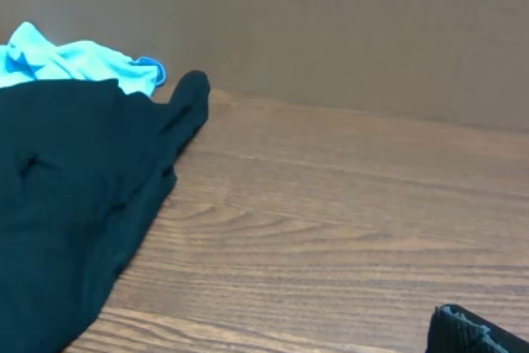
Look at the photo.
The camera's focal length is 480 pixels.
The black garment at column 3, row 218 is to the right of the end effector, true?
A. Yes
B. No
B. No

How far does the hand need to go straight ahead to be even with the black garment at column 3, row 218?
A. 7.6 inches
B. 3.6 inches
A. 7.6 inches

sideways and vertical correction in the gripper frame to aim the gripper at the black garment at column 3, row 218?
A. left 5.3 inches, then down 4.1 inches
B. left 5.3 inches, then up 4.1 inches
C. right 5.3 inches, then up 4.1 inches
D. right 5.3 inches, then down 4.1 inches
A. left 5.3 inches, then down 4.1 inches

